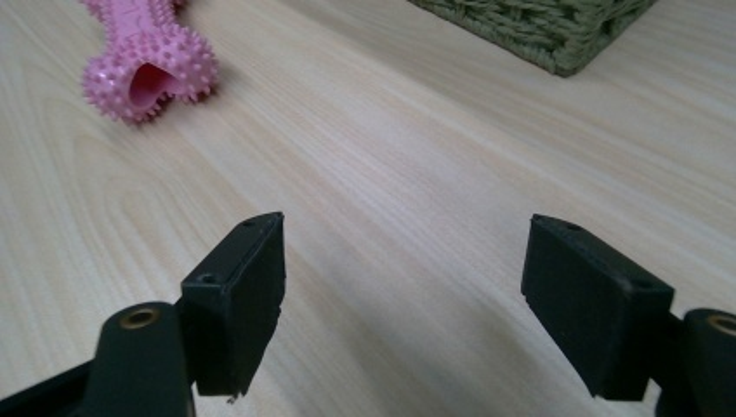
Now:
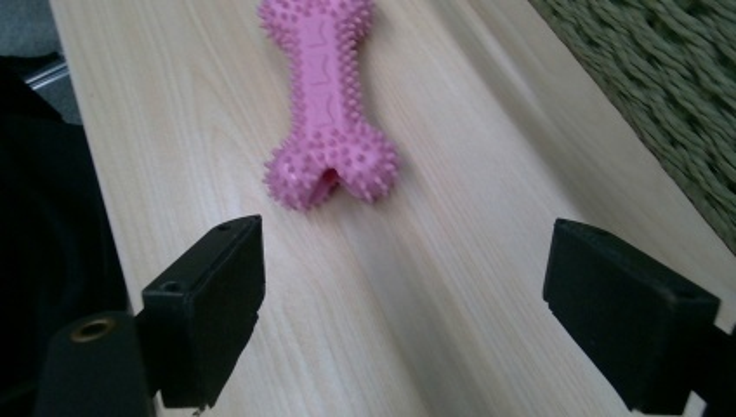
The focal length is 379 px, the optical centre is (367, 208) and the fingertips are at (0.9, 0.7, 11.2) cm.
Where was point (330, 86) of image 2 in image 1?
[138, 12]
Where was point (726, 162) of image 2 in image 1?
out of view
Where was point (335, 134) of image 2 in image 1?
[145, 37]
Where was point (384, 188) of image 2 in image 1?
[206, 81]
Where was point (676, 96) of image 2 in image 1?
out of view
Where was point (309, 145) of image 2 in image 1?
[120, 48]
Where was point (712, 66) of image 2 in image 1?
out of view
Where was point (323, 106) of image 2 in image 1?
[132, 23]
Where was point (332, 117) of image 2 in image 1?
[141, 27]
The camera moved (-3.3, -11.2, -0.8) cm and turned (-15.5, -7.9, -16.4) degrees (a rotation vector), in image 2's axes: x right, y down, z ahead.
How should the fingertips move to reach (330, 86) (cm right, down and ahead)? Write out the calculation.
Same point in image 1: (138, 12)
Lens distortion: small
Corrected for the turn = (138, 12) rotated by (15.5, 7.9, 16.4) degrees = (250, -186)
Shift in y = -186 - 86 = -272 px
Pixels from centre = -186 - 208 = -394 px
Depth = (focal length × move down - pixels from centre × move ahead) / shift = (379 × (-11.2) - (-394) × (-0.8)) / (-272) = (-4244.8 - 315.2) / (-272) = -4560 / (-272) = 16.8 cm
Right of the camera = (x - centre x) × depth / focal length = (330 - 367) × 16.8 / 379 = -1.6 cm
Down from the camera = (y - centre y) × depth / focal length = (86 - 208) × 16.8 / 379 = -5.4 cm
From the fingertips = (right, down, depth) - fingertips = (-1.6, -5.4, 16.8) - (0.9, 0.7, 11.2) = (-2.5, -6.1, 5.6) cm
Is that point where the fingertips would close? no
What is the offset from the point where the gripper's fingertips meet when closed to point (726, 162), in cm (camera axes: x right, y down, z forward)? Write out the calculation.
Same point in image 1: out of view, so can't triangulate
Depth ≈ 13.4 cm
Right of the camera = (x - centre x) × depth / focal length = (726 - 367) × 13.4 / 379 = 12.7 cm
Down from the camera = (y - centre y) × depth / focal length = (162 - 208) × 13.4 / 379 = -1.6 cm
From the fingertips = (right, down, depth) - fingertips = (12.7, -1.6, 13.4) - (0.9, 0.7, 11.2) = (11.8, -2.3, 2.2) cm
Is that point where the fingertips would close? no
